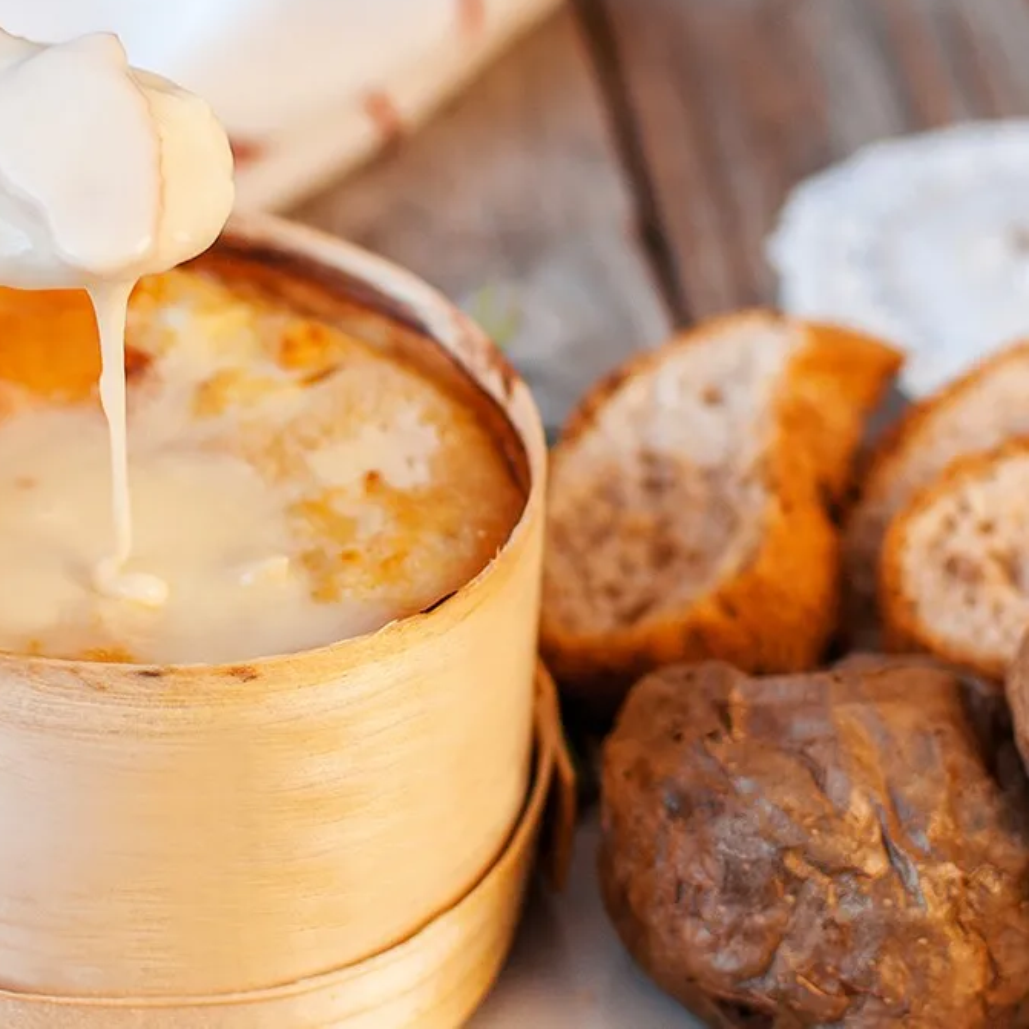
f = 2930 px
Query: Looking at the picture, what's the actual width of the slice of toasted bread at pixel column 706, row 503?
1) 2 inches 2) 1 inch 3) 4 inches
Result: 1
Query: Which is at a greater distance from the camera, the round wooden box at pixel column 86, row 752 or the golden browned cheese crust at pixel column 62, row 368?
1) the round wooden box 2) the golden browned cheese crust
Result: 2
